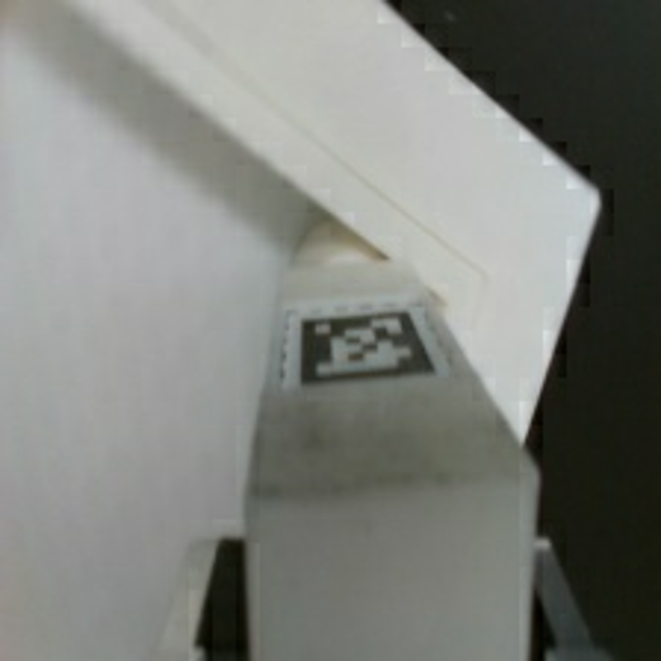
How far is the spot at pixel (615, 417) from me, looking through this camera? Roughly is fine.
About 6 inches.
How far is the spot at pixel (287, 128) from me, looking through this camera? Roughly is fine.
About 4 inches.
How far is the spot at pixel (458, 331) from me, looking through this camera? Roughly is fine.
About 4 inches.
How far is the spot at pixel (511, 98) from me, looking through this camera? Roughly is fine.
About 5 inches.
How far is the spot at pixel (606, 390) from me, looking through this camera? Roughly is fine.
About 6 inches.
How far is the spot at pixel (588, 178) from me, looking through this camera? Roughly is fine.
About 5 inches.
